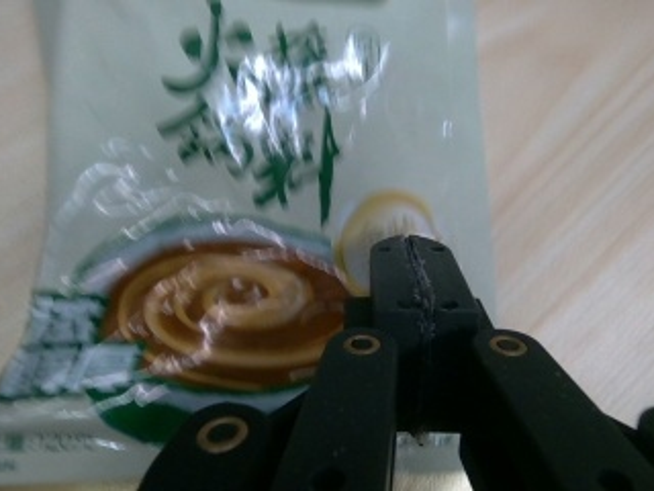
Estimate, in the real 3D scene, the distance from the spot at pixel column 626, row 58 to the packet seen at column 242, row 254.
A: 73.1 centimetres
B: 23.4 centimetres
C: 13.2 centimetres
D: 41.4 centimetres
C
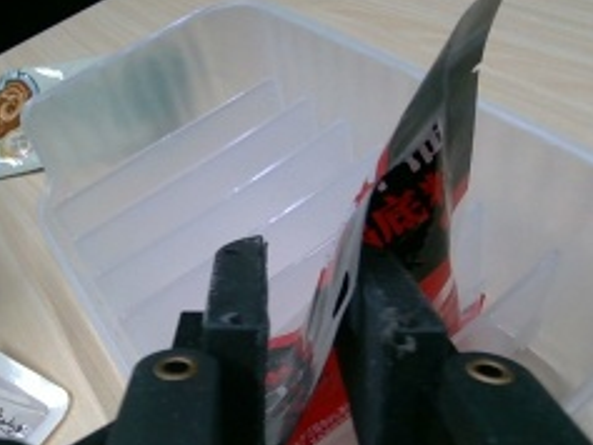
Estimate, in the real 3D scene, the distance from the spot at pixel column 181, row 423 to the spot at pixel column 101, row 128.
A: 22.6 centimetres
B: 152.2 centimetres
C: 42.7 centimetres
D: 80.6 centimetres
A
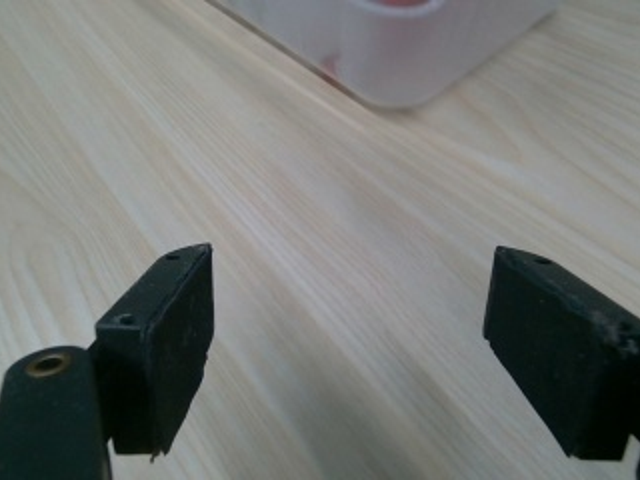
Estimate, in the real 3D scene, the distance from the bin seen at column 405, row 51 to the spot at pixel column 435, row 405.
A: 22.1 centimetres
B: 12.8 centimetres
C: 38.2 centimetres
D: 7.4 centimetres
B
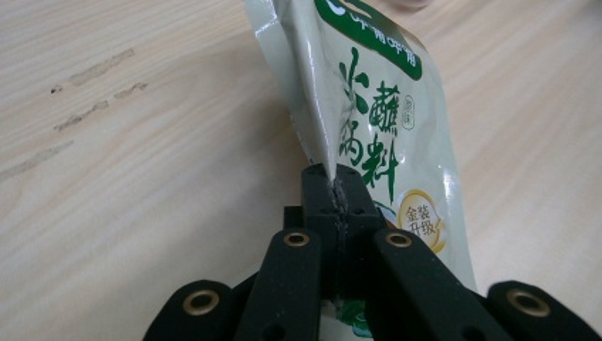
Estimate, in the real 3D scene, the distance from the spot at pixel column 186, row 176 to the pouch seen at column 369, row 120.
A: 6.0 centimetres
B: 2.2 centimetres
C: 9.9 centimetres
D: 3.6 centimetres
C
